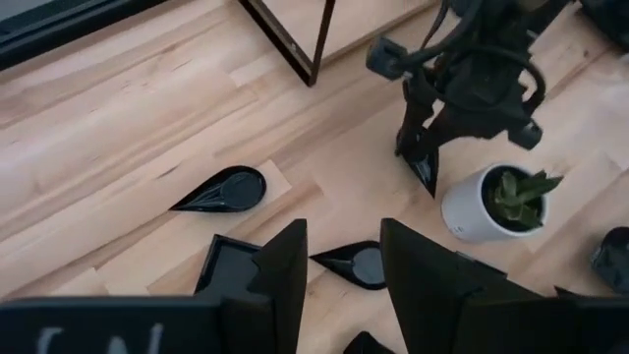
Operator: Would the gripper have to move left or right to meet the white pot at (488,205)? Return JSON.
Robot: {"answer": "right"}
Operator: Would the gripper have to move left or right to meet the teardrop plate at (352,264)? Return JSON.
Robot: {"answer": "right"}
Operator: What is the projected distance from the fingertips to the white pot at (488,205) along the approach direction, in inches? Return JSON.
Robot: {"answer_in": 7.1}
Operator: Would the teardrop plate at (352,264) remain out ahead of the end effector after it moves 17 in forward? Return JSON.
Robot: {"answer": false}
